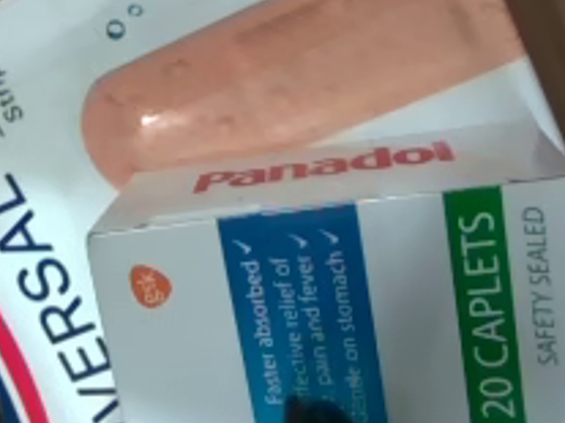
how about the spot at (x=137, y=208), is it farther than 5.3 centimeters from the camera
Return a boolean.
true
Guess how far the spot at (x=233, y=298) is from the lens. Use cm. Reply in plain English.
The camera is 8.8 centimeters from the spot at (x=233, y=298).
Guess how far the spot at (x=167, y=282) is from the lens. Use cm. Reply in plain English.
It's about 8.9 centimeters away.
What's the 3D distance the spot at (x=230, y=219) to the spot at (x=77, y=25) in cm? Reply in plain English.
They're about 3.6 centimeters apart.
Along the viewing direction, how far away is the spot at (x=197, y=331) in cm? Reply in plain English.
I'd estimate 9.0 centimeters.
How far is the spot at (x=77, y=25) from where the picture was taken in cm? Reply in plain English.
Depth: 10.5 centimeters.
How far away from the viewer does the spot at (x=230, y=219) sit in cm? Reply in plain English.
Roughly 8.6 centimeters from the viewpoint.
